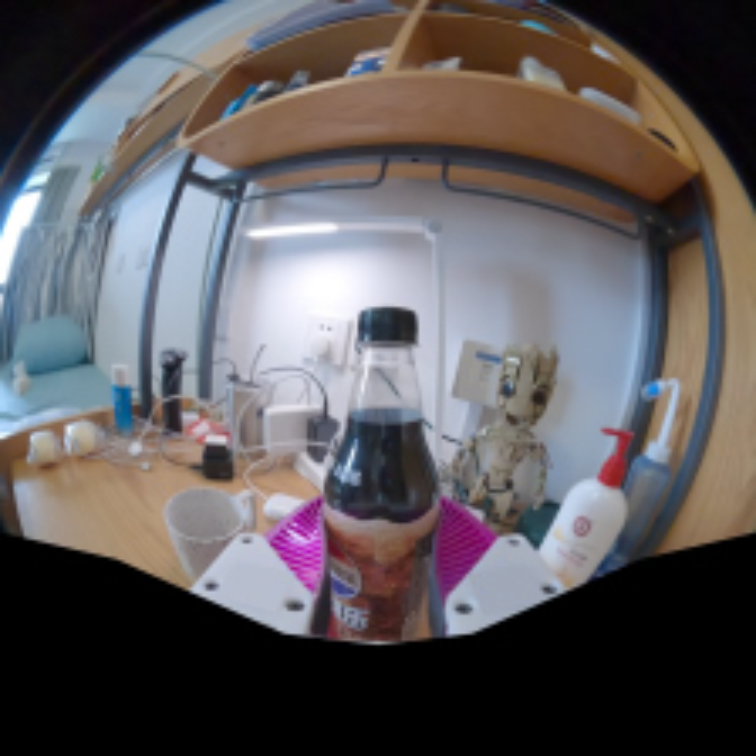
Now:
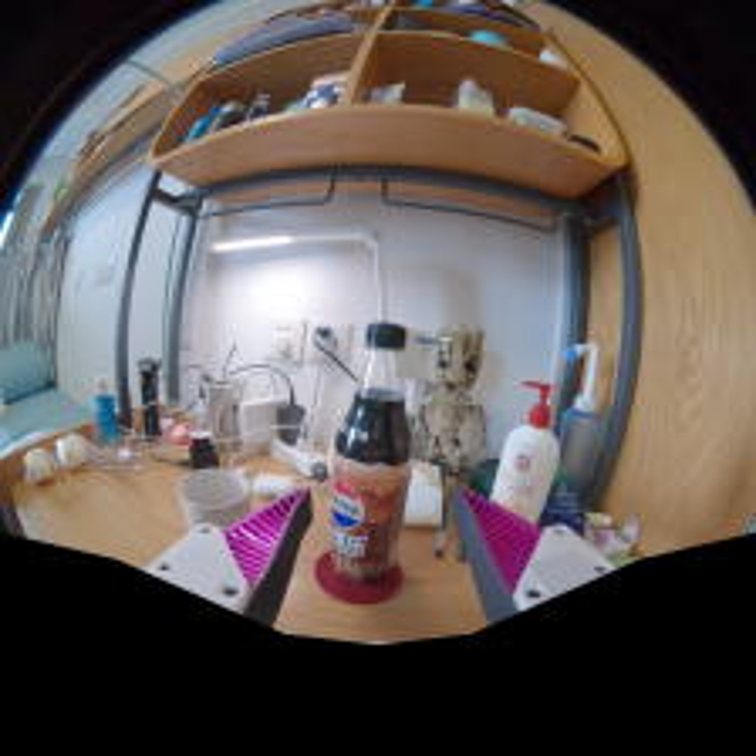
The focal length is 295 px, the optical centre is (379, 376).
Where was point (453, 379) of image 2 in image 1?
[518, 412]
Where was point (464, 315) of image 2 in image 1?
[533, 329]
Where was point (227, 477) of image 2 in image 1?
[227, 500]
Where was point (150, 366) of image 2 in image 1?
[172, 358]
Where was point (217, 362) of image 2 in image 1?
[248, 360]
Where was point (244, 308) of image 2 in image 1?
[284, 302]
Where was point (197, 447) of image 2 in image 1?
[210, 453]
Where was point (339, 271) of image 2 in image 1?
[391, 267]
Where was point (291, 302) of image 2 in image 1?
[336, 298]
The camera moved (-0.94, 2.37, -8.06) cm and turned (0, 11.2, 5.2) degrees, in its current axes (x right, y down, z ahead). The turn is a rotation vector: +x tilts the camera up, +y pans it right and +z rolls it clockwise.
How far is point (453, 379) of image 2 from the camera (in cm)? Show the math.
Match in image 1: (518, 412)
Lens distortion: too large to triangulate
Estimated depth: about 39.5 cm
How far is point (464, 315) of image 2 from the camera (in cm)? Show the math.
Match in image 1: (533, 329)
Lens distortion: too large to triangulate
Estimated depth: about 54.0 cm
